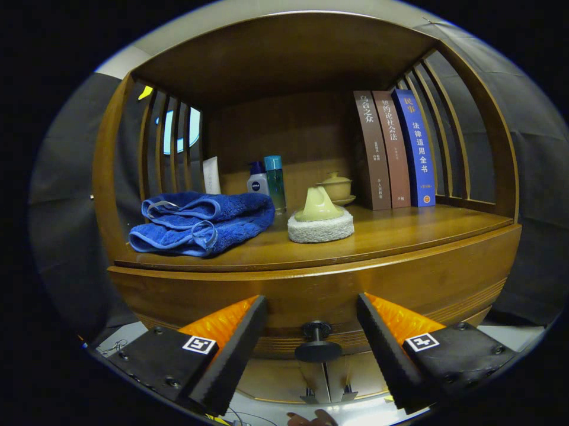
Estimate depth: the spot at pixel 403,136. Approx. 11.1 inches
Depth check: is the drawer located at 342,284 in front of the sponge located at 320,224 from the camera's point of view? Yes
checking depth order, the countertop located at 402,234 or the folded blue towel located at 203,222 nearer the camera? The countertop
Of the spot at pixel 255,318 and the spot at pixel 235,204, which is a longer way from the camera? The spot at pixel 235,204
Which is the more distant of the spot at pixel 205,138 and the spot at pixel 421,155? The spot at pixel 205,138
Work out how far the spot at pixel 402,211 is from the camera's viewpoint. Approx. 10.7 inches
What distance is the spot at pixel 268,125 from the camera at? Approx. 18.5 inches
